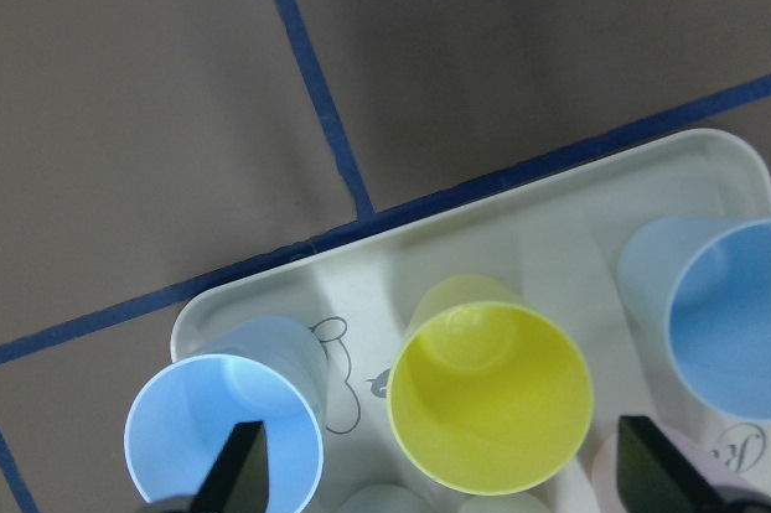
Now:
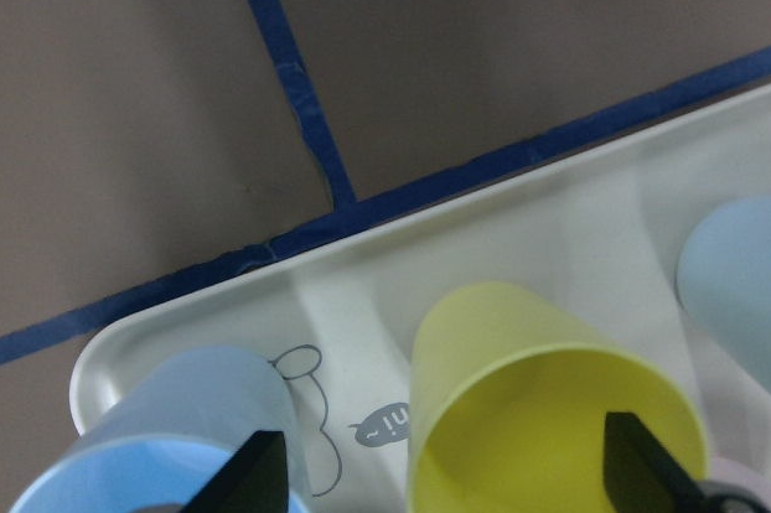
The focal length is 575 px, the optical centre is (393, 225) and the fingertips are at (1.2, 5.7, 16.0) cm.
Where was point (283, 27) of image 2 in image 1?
[325, 92]
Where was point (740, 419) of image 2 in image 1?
[677, 393]
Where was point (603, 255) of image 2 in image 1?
[559, 258]
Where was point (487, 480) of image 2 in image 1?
[459, 415]
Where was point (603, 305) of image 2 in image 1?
[560, 297]
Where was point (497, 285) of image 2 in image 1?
[475, 277]
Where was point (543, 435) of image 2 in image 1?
[505, 388]
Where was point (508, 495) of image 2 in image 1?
[473, 425]
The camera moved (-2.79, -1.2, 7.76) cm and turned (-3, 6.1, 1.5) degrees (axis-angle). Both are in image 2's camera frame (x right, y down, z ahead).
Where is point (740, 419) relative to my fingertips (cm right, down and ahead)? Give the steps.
Same point in image 1: (677, 393)
Lens distortion: small
Corrected for the turn = (677, 393) rotated by (3, -6.1, -1.5) degrees = (605, 348)
Parallax in x = 605 - 740 = -135 px
Pixels from centre = 605 - 393 = 212 px
Depth = (focal length * move right - pixels from centre * move ahead) / parallax = (575 * (-2.79) - 212 * 7.76) / (-135) = (-1604.25 - 1645.12) / (-135) = -3249.37 / (-135) = 24.1 cm
Right of the camera = (x - centre x) * depth / focal length = (740 - 393) * 24.1 / 575 = 14.5 cm
Down from the camera = (y - centre y) * depth / focal length = (419 - 225) * 24.1 / 575 = 8.1 cm
From the fingertips = (right, down, depth) - fingertips = (14.5, 8.1, 24.1) - (1.2, 5.7, 16.0) = (13.3, 2.4, 8.1) cm
Would closing now pinch that exact spot? no
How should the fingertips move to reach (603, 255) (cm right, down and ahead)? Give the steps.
Same point in image 1: (559, 258)
Lens distortion: small
Corrected for the turn = (559, 258) rotated by (3, -6.1, -1.5) degrees = (495, 224)
Parallax in x = 495 - 603 = -108 px
Pixels from centre = 495 - 393 = 102 px
Depth = (focal length * move right - pixels from centre * move ahead) / parallax = (575 * (-2.79) - 102 * 7.76) / (-108) = (-1604.25 - 791.52) / (-108) = -2395.77 / (-108) = 22.2 cm
Right of the camera = (x - centre x) * depth / focal length = (603 - 393) * 22.2 / 575 = 8.1 cm
Down from the camera = (y - centre y) * depth / focal length = (255 - 225) * 22.2 / 575 = 1.2 cm
From the fingertips = (right, down, depth) - fingertips = (8.1, 1.2, 22.2) - (1.2, 5.7, 16.0) = (6.9, -4.5, 6.2) cm
Would closing now pinch that exact spot? no
